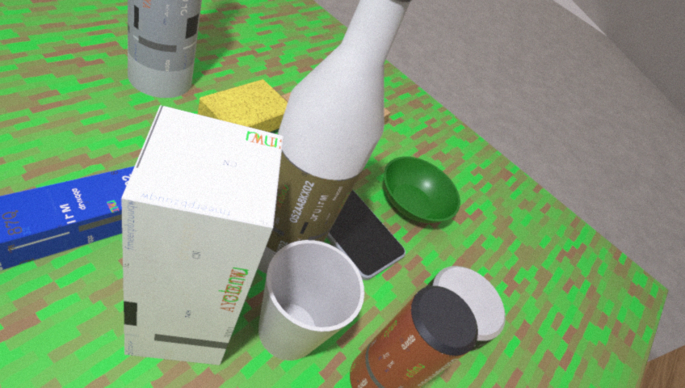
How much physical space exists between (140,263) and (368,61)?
187 mm

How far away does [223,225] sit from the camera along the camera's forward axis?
23.2cm

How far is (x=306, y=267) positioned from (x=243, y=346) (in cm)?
8.8

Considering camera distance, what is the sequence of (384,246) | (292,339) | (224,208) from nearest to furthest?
(224,208)
(292,339)
(384,246)

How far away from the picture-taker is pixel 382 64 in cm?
30.1

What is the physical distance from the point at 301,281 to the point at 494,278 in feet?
0.87

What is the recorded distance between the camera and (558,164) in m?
2.30

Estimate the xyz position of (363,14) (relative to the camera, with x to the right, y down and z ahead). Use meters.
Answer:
(0.013, -0.110, 0.275)

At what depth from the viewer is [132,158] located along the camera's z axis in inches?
18.82

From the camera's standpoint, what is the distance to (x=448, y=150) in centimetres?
68.9

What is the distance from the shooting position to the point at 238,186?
0.24m

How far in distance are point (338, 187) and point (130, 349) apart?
8.03 inches

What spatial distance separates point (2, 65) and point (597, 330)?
761 mm

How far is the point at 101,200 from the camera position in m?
0.39

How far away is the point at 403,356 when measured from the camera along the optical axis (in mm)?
325

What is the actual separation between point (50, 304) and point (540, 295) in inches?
20.43

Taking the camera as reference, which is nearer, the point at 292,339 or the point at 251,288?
the point at 292,339

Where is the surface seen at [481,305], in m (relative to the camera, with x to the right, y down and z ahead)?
(0.145, 0.116, 0.466)

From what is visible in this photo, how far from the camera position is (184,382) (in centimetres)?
35.6

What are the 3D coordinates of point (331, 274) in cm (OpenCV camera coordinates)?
(-1.0, 7.0, 39.1)

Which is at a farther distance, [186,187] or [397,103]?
[397,103]

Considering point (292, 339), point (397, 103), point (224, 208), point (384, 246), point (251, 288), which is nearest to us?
point (224, 208)

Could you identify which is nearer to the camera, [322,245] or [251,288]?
[322,245]
